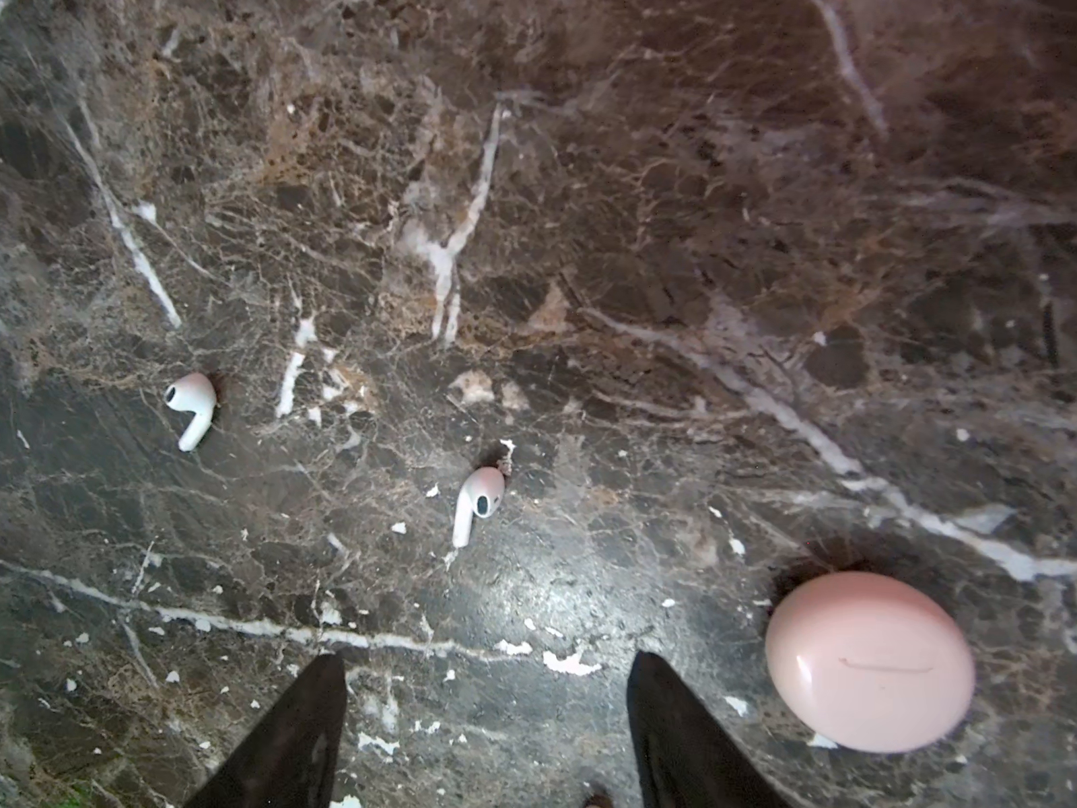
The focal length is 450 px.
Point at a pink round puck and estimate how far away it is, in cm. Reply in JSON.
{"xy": [867, 652], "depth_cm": 12.7}
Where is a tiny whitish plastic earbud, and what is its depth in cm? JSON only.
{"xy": [189, 396], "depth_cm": 17.4}
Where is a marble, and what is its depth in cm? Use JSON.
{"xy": [727, 250], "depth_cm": 13.5}
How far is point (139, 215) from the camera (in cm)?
17.9
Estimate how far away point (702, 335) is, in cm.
14.0
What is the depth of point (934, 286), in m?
0.12
